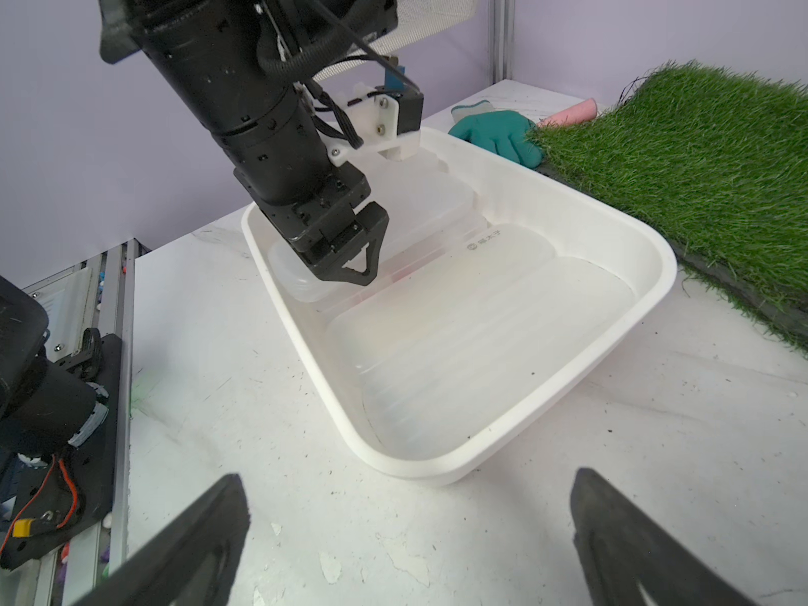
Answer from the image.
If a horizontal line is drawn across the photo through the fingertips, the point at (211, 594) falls below it.
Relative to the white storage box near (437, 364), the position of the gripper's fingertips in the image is lower.
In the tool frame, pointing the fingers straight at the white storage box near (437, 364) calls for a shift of 2.5 cm right and 7.3 cm down.
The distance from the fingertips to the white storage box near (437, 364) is 16.9 cm.
